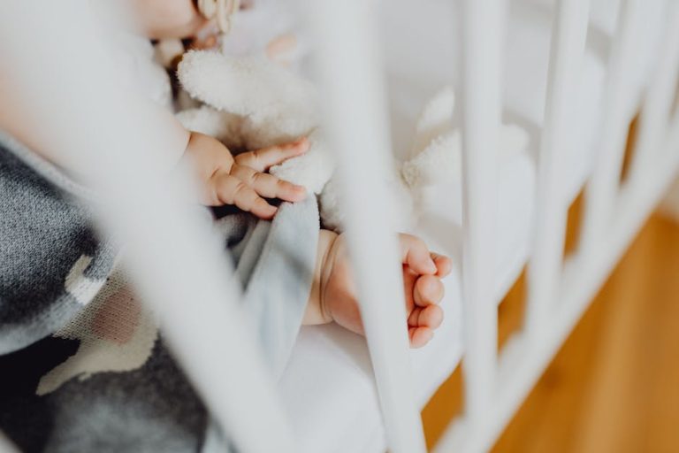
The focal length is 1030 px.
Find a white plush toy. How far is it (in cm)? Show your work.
Pixel: (294, 115)
Endpoints: (180, 80), (520, 149)
Span in pixels = √((520 − 180)² + (149 − 80)²) = 347 px
Physical span ≈ 18.0 cm
Depth = focal length × physical span / span in pixels = 1030 × 18.0 / 347 = 53.4 cm
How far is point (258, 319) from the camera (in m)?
0.444
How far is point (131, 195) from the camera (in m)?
0.309
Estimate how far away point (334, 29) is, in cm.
32.7
